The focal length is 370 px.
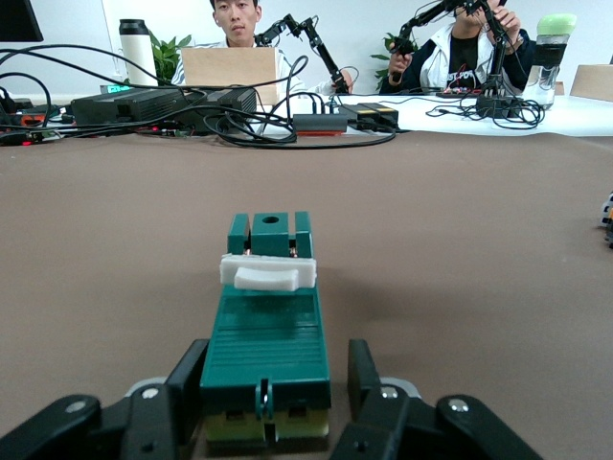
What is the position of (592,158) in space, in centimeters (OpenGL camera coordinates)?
(36.7, 9.8, -47.6)

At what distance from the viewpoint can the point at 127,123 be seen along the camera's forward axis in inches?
23.73

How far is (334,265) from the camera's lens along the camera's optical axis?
0.242 metres

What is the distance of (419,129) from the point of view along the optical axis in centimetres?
68.0

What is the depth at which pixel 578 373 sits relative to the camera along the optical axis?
0.524 ft

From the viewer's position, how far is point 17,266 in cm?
24.4

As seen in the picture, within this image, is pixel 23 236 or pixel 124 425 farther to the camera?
pixel 23 236

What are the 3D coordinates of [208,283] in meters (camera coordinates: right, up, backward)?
(-0.061, -0.030, -0.226)

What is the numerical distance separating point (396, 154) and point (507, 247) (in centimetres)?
26.4

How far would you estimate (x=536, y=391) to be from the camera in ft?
0.496

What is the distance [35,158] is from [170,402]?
527 mm

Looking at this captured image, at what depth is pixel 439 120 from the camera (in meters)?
0.773

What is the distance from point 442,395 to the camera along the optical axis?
0.492 feet

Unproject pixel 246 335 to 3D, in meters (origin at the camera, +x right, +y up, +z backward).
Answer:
(-0.024, -0.038, -0.140)

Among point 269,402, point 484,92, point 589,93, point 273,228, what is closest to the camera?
point 269,402

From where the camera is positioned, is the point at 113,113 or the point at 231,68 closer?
the point at 113,113

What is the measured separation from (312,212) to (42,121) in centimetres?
64.3

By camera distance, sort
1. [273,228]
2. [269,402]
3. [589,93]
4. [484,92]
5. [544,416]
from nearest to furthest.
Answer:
[269,402] → [544,416] → [273,228] → [484,92] → [589,93]

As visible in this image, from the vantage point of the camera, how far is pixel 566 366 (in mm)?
163

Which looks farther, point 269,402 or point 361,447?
point 269,402

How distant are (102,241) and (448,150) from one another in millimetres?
443

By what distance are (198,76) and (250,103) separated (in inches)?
16.92

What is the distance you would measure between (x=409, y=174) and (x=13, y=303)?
36.6 centimetres
